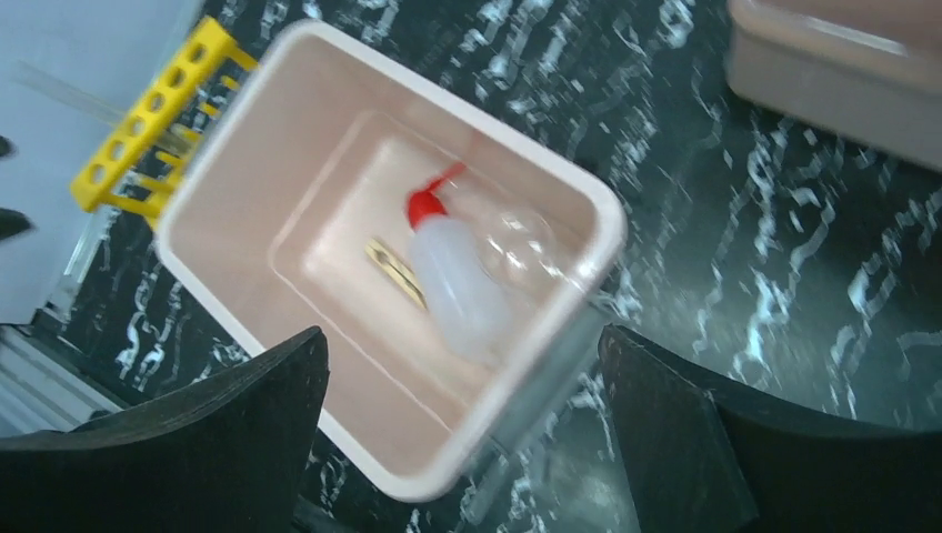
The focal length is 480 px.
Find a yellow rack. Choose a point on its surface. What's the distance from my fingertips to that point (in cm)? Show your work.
Where the fingertips would meet: pixel (465, 333), depth ≈ 14.9 cm
Yellow rack: pixel (210, 47), depth ≈ 45.5 cm
Forward = object depth − fingertip depth = 45.5 − 14.9 = 30.6 cm
Right of the fingertips ≈ -24.7 cm
Down from the fingertips ≈ -23.3 cm
Total distance = √(forward² + right² + down²) = √(30.6² + (-24.7)² + (-23.3)²) = 45.7 cm
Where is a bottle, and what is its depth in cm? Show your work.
Pixel: (466, 299)
Edges: (419, 281), (480, 261)
Size in pixels = √((480 − 419)² + (281 − 261)²) = 64 px
Physical size ≈ 5.2 cm
Depth = focal length × physical size ÷ size in pixels = 480 × 5.2 ÷ 64 = 39.0 cm
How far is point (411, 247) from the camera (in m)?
0.401
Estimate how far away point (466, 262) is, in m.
0.380
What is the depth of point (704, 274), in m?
0.374
